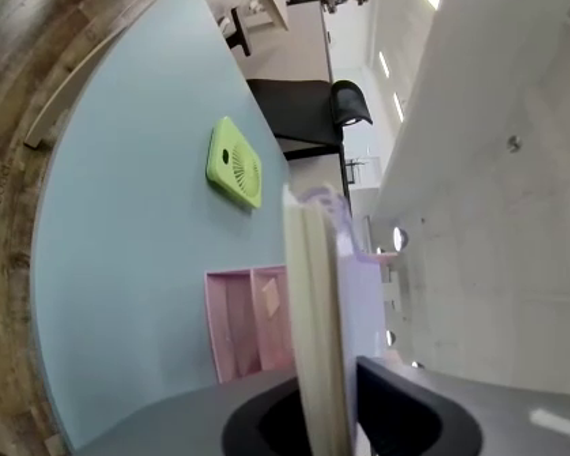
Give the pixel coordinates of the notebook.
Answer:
[316,323]

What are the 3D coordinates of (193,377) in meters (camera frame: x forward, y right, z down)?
(0.230, -0.132, 0.189)

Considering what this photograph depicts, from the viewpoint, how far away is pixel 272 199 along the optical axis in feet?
2.23

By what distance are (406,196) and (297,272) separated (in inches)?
225.28

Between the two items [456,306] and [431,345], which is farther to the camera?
[431,345]

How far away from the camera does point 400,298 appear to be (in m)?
5.84

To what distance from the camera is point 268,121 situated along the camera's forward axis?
833mm

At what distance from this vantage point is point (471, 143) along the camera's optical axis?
2.47 m

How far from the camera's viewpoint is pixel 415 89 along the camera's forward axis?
2.22 metres

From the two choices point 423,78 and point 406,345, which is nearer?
point 423,78

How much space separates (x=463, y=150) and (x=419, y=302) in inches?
186.34

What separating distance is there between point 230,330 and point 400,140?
389.2 centimetres

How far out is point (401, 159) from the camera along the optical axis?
11.724 feet

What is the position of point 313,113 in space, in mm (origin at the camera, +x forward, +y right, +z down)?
(865, 106, -508)

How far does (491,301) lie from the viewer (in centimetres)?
229.0

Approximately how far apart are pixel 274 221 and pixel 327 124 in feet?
1.64

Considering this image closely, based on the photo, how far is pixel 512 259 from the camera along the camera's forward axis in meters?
1.91

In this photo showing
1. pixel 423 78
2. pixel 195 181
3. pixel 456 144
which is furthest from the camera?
pixel 456 144
